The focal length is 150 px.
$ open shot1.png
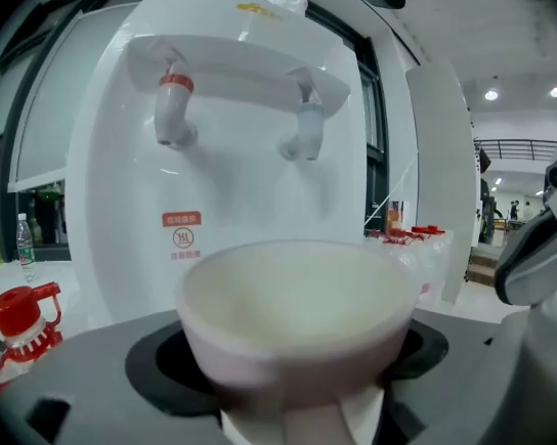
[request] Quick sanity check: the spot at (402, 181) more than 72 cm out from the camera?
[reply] yes
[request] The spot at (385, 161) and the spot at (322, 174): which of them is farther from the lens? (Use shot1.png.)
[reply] the spot at (385, 161)
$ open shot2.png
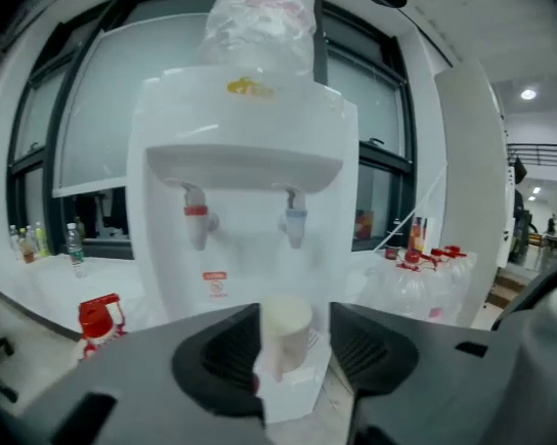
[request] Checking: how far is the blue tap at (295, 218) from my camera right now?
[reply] 16.4 cm
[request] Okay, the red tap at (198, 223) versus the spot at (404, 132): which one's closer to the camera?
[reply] the red tap at (198, 223)
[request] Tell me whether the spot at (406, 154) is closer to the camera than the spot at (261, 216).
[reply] no
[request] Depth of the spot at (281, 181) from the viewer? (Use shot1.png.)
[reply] 14.9 cm
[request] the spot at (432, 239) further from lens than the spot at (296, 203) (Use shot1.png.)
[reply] yes
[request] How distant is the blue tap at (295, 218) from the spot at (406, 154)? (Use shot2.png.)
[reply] 136.9 cm
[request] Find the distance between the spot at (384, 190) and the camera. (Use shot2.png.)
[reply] 120.6 cm
